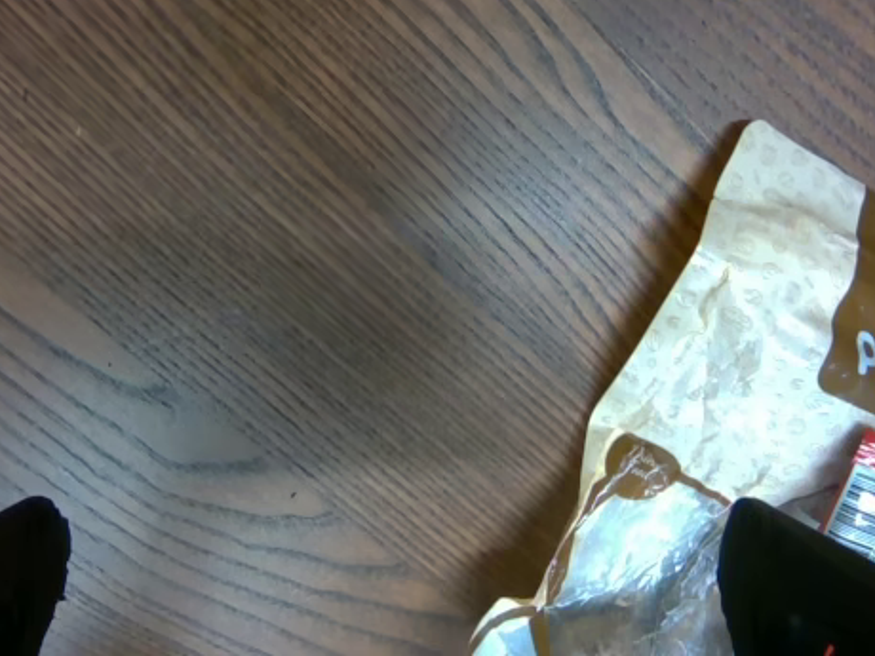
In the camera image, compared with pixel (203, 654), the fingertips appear higher.
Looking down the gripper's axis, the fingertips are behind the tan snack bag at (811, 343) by 7.8 cm.
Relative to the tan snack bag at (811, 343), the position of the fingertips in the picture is lower.
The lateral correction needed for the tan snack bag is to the right.
